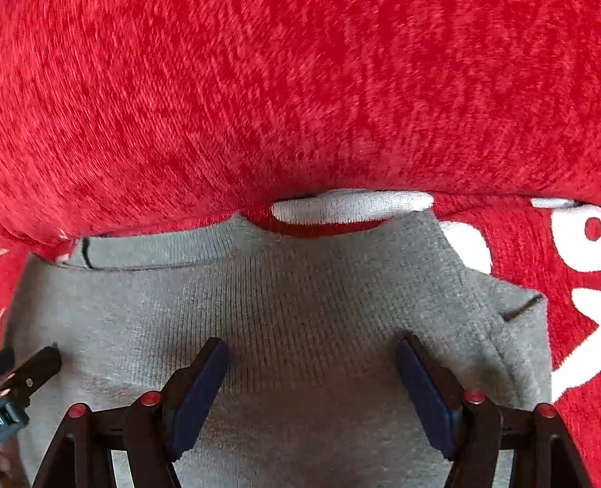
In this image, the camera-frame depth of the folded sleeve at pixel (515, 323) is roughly 10.2 centimeters.
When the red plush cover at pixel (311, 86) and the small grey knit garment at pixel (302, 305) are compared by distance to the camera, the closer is the red plush cover.
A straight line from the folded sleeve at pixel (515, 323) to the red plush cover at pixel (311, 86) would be 13.9 centimeters long.
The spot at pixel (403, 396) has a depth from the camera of 10.1 centimeters.
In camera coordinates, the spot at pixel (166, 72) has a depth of 8.2 centimeters.
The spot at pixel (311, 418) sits 10.1 centimeters from the camera.
